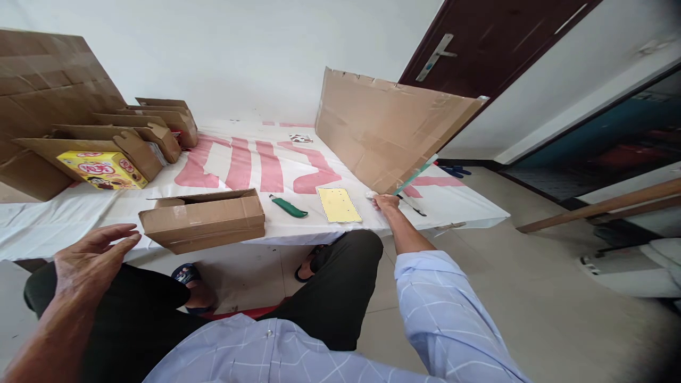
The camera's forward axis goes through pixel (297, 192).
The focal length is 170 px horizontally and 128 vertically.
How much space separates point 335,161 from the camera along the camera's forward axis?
32.70 inches

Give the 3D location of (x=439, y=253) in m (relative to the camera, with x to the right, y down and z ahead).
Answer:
(0.271, 0.154, 0.321)

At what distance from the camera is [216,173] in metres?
0.663

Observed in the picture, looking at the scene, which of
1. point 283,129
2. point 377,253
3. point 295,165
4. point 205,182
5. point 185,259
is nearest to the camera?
point 377,253

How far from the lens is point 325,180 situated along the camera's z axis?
2.273ft

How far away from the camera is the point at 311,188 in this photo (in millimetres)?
646

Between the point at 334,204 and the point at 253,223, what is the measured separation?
31.6cm

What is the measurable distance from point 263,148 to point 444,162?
7.274 ft

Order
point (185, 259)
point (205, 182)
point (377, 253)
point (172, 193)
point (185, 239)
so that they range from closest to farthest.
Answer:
point (185, 239), point (377, 253), point (172, 193), point (205, 182), point (185, 259)

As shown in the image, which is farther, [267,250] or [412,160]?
[267,250]

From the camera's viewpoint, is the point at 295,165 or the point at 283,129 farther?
the point at 283,129

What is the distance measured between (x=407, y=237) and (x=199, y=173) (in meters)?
0.728

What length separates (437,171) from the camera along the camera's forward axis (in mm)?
898

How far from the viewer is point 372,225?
0.536 metres

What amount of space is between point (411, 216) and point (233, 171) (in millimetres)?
712

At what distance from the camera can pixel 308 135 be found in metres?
1.062

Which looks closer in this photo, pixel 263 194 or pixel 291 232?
pixel 291 232

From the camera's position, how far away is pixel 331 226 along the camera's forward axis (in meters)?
0.513

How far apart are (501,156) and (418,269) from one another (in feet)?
9.076

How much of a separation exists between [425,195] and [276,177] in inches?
24.70

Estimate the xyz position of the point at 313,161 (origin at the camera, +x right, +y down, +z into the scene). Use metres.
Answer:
(0.074, -0.195, 0.802)

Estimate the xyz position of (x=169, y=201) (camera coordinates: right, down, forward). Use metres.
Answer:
(-0.275, 0.026, 0.359)

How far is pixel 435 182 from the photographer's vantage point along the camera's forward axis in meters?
0.800
